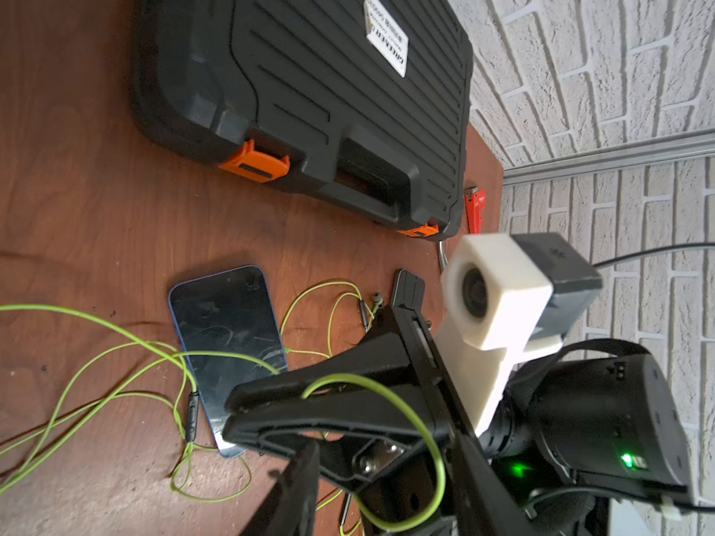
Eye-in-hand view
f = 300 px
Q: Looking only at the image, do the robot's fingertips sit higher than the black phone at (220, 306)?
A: No.
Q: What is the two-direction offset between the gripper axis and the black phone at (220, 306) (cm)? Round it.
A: Go 14 centimetres to the left and 4 centimetres down.
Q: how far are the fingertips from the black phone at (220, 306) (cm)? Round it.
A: About 20 centimetres straight-line.
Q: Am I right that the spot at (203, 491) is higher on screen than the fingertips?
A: No.
